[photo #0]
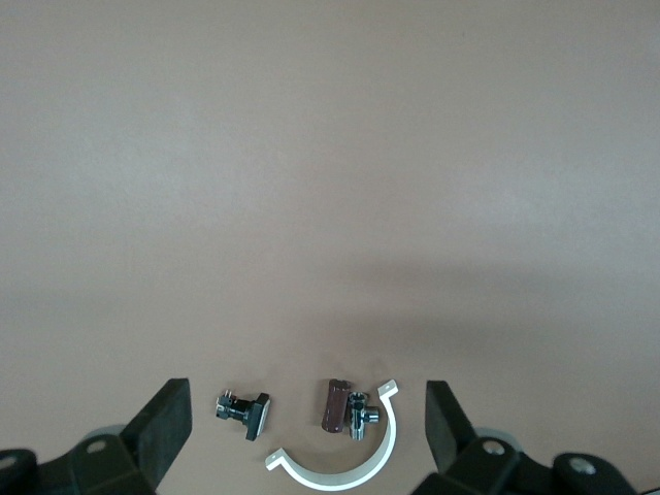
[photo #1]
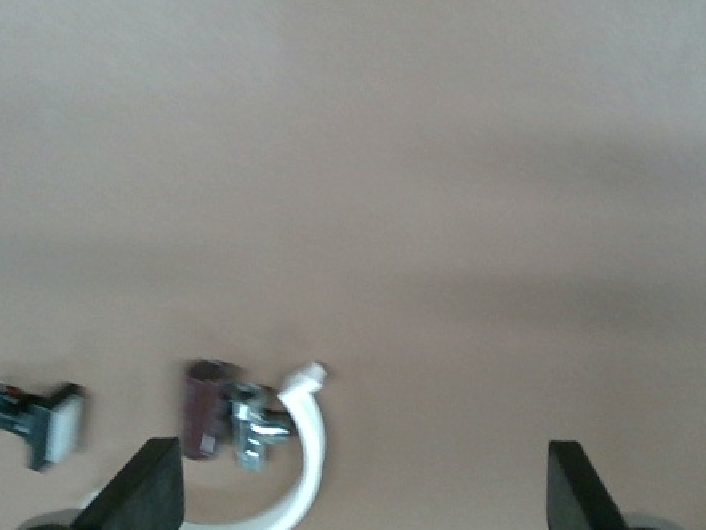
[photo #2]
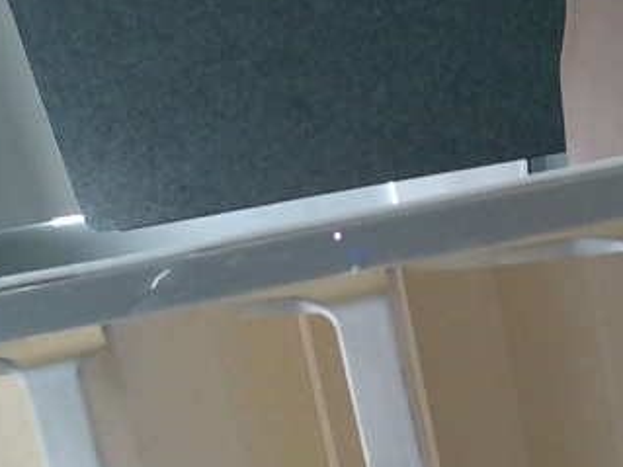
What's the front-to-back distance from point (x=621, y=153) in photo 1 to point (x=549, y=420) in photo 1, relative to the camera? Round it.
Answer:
From the viewpoint, point (x=549, y=420) in photo 1 is farther than point (x=621, y=153) in photo 1 by approximately 6 cm.
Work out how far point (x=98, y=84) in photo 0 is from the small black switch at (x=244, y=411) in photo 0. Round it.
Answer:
Straight-line distance, point (x=98, y=84) in photo 0 to the small black switch at (x=244, y=411) in photo 0: 44 cm.
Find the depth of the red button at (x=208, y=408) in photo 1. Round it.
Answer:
The range from the camera to the red button at (x=208, y=408) in photo 1 is 42 cm.
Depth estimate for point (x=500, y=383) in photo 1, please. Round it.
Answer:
The range from the camera to point (x=500, y=383) in photo 1 is 43 cm.
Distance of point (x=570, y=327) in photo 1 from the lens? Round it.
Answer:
The scene depth at point (x=570, y=327) in photo 1 is 42 cm.
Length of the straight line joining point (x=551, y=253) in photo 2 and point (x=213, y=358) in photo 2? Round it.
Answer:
Going straight from point (x=551, y=253) in photo 2 to point (x=213, y=358) in photo 2 covers 11 cm.
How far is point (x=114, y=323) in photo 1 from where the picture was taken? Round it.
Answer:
The z-distance from the camera to point (x=114, y=323) in photo 1 is 43 cm.
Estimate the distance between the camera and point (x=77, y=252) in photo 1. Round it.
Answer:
The distance between the lens and point (x=77, y=252) in photo 1 is 42 cm.
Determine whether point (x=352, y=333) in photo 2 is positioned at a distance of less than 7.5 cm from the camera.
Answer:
No
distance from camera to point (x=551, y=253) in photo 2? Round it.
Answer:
The camera sees point (x=551, y=253) in photo 2 at a depth of 16 cm.
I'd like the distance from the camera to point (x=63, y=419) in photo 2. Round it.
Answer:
The image puts point (x=63, y=419) in photo 2 at a depth of 16 cm.
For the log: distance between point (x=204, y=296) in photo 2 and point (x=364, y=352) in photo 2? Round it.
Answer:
Going straight from point (x=204, y=296) in photo 2 to point (x=364, y=352) in photo 2 covers 3 cm.
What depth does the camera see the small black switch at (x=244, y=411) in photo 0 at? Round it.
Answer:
The z-distance from the camera to the small black switch at (x=244, y=411) in photo 0 is 50 cm.
